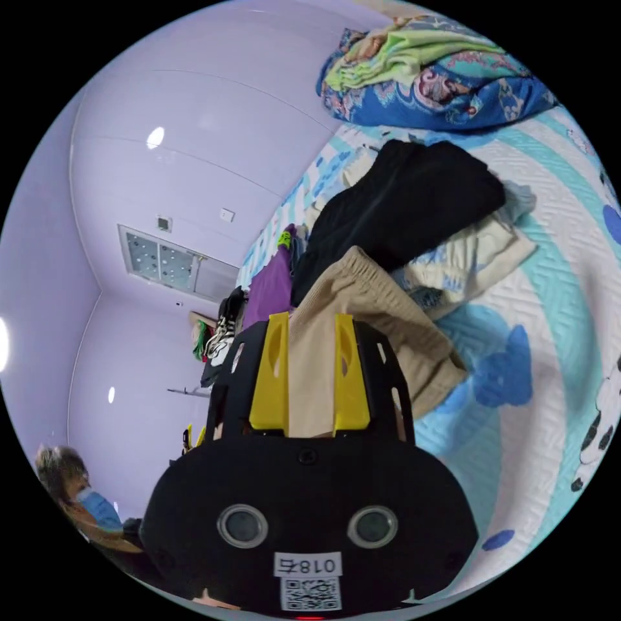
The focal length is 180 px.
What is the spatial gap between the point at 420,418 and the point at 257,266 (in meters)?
1.133

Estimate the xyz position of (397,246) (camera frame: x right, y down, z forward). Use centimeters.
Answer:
(8.5, -7.0, 16.4)

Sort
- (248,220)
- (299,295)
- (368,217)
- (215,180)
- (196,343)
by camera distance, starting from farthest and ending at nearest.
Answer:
(196,343)
(248,220)
(215,180)
(299,295)
(368,217)

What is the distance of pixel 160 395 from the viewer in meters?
1.917

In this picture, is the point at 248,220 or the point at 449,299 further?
the point at 248,220

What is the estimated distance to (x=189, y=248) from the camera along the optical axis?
1.441 metres

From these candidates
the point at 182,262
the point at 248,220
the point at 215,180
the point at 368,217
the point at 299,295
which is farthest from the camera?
the point at 182,262

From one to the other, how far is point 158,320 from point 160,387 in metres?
1.036

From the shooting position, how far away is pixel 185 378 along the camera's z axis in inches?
90.25

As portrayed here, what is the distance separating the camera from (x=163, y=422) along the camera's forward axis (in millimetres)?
1787

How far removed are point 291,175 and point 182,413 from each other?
3117mm

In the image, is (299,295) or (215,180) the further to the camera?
(215,180)

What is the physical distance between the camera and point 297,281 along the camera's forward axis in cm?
30.3

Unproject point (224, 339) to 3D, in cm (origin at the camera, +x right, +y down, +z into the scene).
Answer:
(-38.0, 9.9, 72.4)

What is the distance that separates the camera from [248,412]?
6.2cm

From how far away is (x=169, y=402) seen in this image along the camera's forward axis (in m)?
1.972

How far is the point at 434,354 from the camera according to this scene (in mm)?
148

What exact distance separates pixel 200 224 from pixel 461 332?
5.612 ft

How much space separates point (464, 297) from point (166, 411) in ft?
10.350

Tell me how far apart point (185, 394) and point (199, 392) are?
0.230 metres

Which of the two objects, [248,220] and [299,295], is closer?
[299,295]

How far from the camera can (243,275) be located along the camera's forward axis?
4.606ft

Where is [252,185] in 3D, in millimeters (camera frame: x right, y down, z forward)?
(-404, -880, 999)
